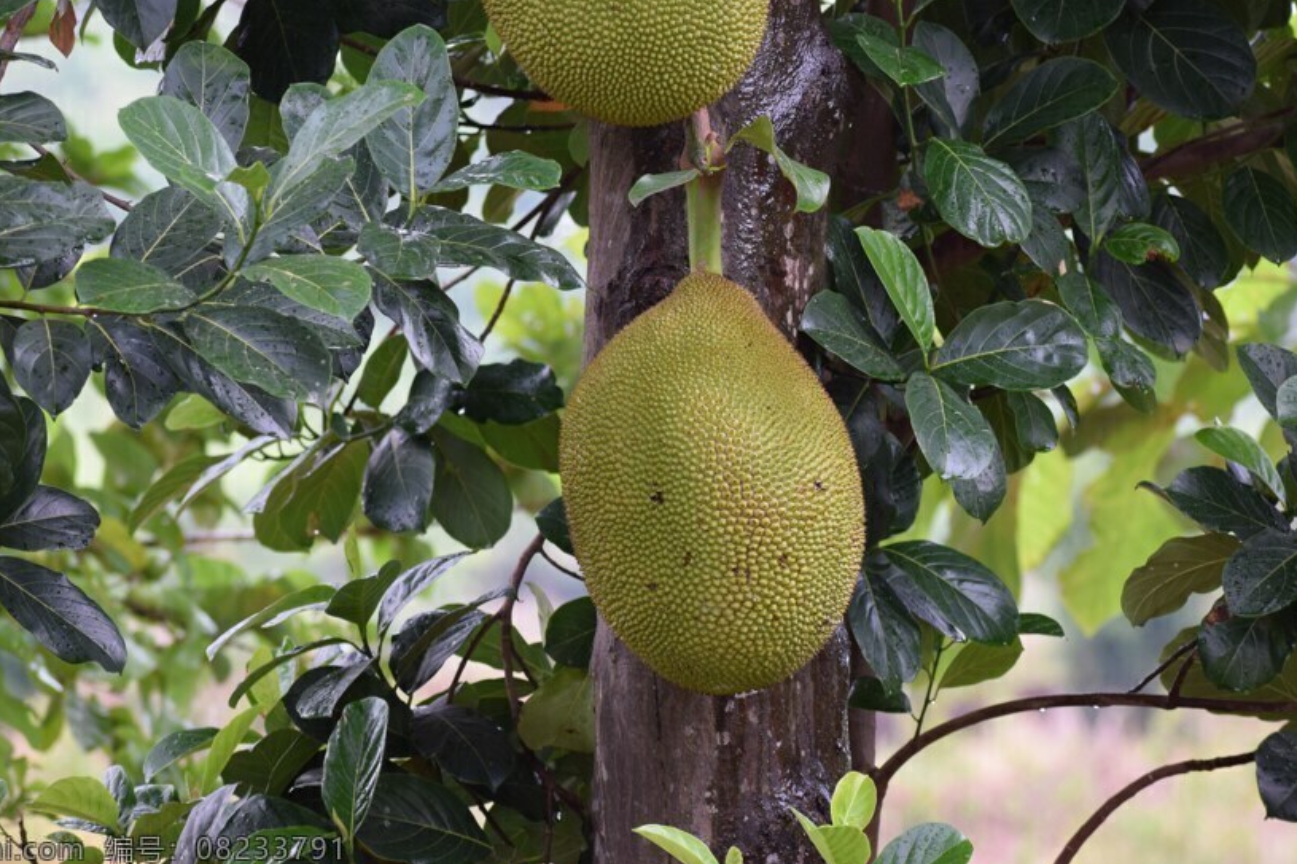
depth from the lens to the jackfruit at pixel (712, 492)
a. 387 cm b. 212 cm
b
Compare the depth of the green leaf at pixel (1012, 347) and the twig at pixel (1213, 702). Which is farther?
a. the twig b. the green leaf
a
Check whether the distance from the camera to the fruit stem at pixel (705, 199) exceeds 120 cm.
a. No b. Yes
b
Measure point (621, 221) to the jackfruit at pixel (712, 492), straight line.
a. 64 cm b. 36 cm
b
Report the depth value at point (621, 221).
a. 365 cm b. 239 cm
b
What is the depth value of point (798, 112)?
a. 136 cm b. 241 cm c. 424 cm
b
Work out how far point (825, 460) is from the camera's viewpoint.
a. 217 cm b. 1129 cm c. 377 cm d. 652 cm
a
